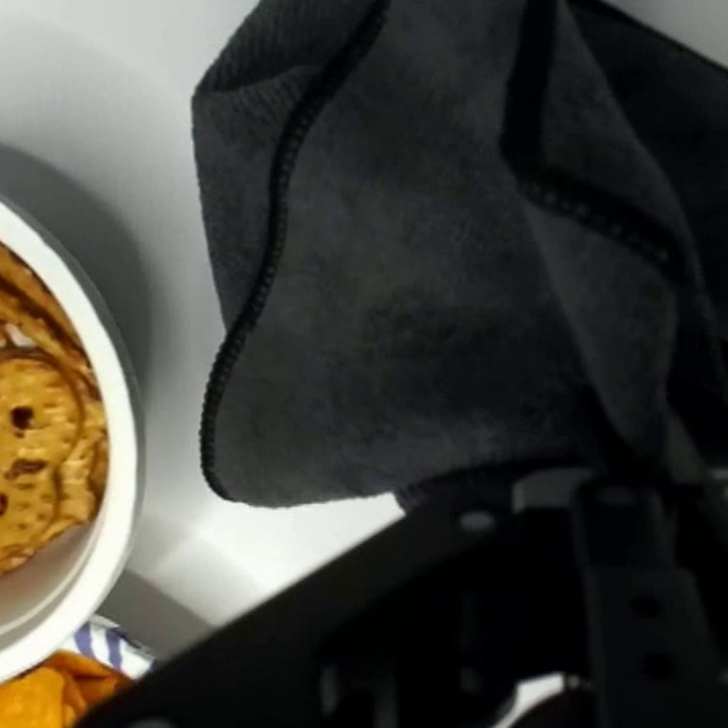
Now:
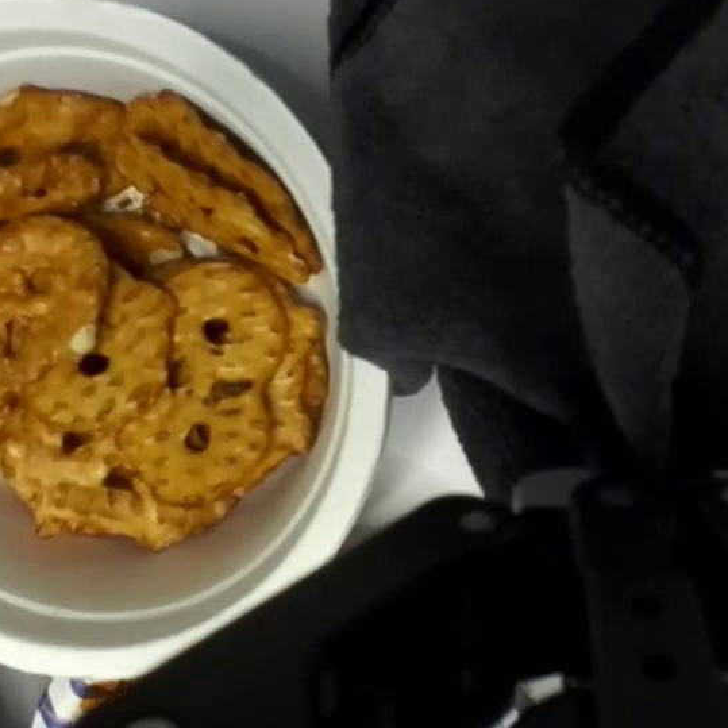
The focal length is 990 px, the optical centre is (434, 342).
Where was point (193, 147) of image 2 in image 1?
[8, 274]
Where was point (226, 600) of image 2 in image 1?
[1, 643]
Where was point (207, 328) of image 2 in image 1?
[14, 414]
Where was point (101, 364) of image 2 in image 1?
out of view
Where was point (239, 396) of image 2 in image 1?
[35, 473]
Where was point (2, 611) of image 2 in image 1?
out of view
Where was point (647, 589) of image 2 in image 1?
on the gripper
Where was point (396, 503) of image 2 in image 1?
[173, 560]
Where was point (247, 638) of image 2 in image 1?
on the gripper
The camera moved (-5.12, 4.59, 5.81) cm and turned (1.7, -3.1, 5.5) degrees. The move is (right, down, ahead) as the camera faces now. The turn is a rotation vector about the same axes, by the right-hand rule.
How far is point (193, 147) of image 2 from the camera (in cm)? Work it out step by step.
In image 1: (8, 274)
Lens distortion: small
With the camera's turn undone = (8, 274) rotated by (-1.7, 3.1, -5.5) degrees = (67, 342)
Disparity in y = 342 - 147 = 195 px
Pixels from centre = 342 - 342 = 0 px
Depth = (focal length × move down - pixels from centre × move ahead) / disparity = (990 × 4.59 - 0 × 5.81) / 195 = (4544.1 - 0) / 195 = 4544.1 / 195 = 23.3 cm
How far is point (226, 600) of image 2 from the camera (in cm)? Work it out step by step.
In image 1: (1, 643)
Lens distortion: small
With the camera's turn undone = (1, 643) rotated by (-1.7, 3.1, -5.5) degrees = (91, 706)
Disparity in x = 91 - 226 = -135 px
Pixels from centre = 91 - 434 = -343 px
Depth = (focal length × move right - pixels from centre × move ahead) / disparity = (990 × (-5.12) - (-343) × 5.81) / (-135) = (-5068.8 - (-1992.83)) / (-135) = -3075.97 / (-135) = 22.8 cm
